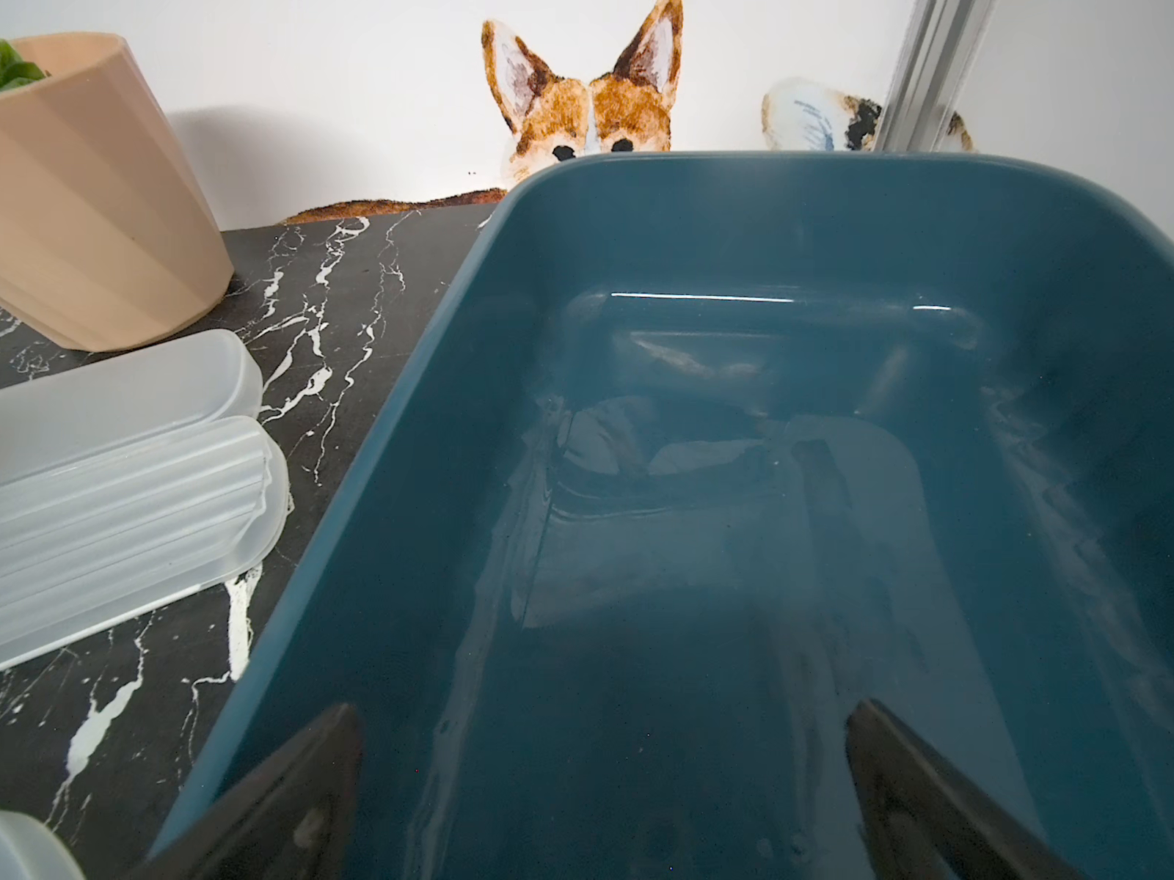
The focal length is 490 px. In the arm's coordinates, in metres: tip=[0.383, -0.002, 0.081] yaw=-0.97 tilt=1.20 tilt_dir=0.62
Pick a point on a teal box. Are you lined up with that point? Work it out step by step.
Teal box: at (759, 379)
Going straight down, the gripper lands at: (619, 789)
Gap right in the picture ≈ 0.068 m
Gap up in the picture ≈ 0.152 m
Picture right, in the arm's axes = (cos(yaw), sin(yaw)) = (cos(-0.97), sin(-0.97)) = (0.565, -0.825)
Picture up, in the arm's axes = (-sin(yaw), cos(yaw)) = (0.825, 0.565)
Move = gap right · picture right + gap up · picture up = 0.068 · (0.565, -0.825) + 0.152 · (0.825, 0.565) = (0.164, 0.030) m
Goal = tip + move = (0.383, -0.002) + (0.164, 0.030) = (0.547, 0.028) m
Length of the move = √(0.164² + 0.030²) = 0.167 m
Lined up (within 0.02 m)? 0.167 ≥ 0.02, so no
